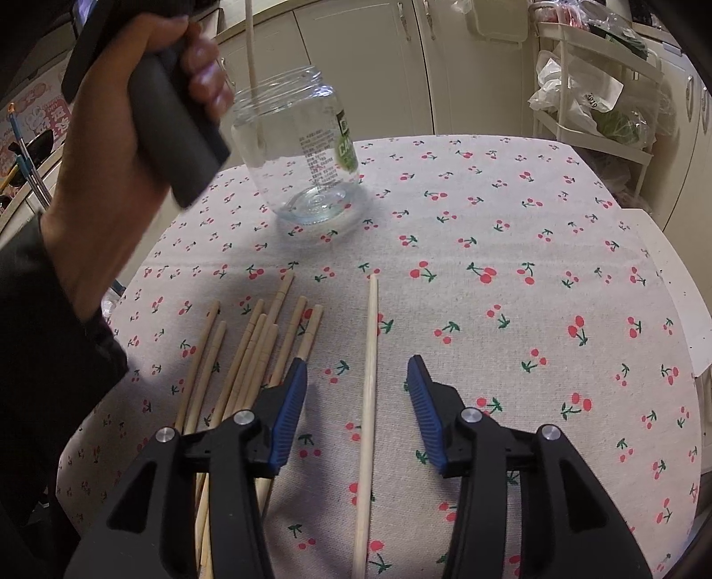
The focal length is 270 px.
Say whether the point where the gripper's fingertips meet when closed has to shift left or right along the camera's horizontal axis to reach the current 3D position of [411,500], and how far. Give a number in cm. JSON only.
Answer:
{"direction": "right", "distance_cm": 2.1}

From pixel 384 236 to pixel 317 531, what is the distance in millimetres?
181

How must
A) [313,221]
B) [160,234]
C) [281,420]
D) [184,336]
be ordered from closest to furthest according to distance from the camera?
[281,420]
[184,336]
[313,221]
[160,234]

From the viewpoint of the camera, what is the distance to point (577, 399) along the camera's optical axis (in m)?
0.093

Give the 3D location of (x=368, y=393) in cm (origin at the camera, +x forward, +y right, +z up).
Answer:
(12.5, 0.5, -4.5)

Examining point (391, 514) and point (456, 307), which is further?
point (456, 307)

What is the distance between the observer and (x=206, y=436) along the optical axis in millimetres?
67

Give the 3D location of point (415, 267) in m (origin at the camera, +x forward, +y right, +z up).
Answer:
(0.165, 0.035, 0.019)

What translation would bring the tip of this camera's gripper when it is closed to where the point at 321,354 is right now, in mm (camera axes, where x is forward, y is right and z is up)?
(15, -21, 6)

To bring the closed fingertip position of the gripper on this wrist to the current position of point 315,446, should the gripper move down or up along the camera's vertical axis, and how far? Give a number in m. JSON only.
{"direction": "down", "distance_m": 0.033}

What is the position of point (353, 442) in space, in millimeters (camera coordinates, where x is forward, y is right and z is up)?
(112, -2, -65)

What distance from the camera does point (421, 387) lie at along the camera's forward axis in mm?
91

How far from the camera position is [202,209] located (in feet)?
0.948

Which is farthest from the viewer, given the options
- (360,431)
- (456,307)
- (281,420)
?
(456,307)

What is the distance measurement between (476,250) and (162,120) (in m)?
0.186

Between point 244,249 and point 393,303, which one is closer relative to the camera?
point 393,303

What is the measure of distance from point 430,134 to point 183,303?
0.927m

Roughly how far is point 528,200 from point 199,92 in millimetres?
231

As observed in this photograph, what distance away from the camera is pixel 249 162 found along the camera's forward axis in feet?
0.561

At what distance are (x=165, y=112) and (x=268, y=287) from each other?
133mm

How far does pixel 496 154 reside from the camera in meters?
0.222

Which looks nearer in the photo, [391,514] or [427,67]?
[391,514]

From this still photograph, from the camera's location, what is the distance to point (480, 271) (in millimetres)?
152

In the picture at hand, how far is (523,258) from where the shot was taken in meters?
0.150

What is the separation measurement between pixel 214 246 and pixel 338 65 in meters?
0.831

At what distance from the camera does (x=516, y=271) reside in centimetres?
14.5

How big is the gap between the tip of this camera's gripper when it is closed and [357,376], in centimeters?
0.4
